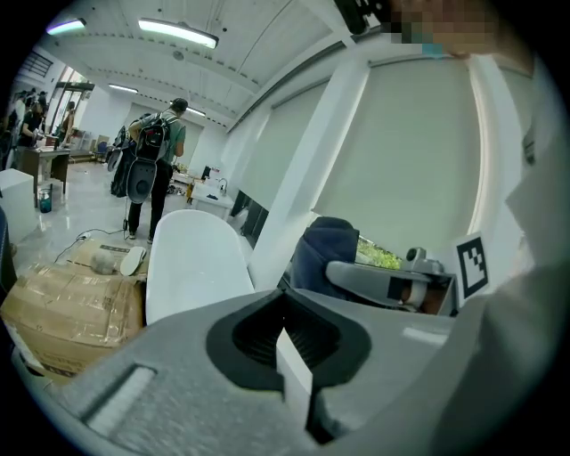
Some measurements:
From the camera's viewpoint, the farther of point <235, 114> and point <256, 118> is point <235, 114>.
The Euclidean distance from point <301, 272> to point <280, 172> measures 1.30 m.
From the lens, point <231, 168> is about 2.30 m away.
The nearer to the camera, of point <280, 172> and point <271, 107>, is point <280, 172>.
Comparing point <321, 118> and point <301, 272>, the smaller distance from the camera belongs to point <301, 272>.
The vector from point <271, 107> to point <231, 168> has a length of 1.39 m.
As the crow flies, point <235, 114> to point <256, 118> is 2.39 m.
